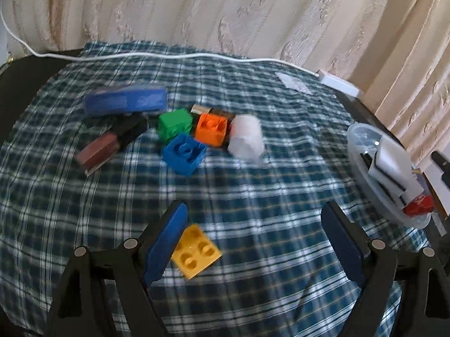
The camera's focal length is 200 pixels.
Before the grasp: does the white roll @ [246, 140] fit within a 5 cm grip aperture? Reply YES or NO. YES
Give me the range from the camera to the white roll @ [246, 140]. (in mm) 202 mm
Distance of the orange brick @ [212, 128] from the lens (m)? 0.214 m
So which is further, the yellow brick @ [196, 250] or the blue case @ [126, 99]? The blue case
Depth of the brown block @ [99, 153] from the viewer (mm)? 146 mm
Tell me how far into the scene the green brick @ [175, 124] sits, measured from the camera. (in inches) 7.4 in
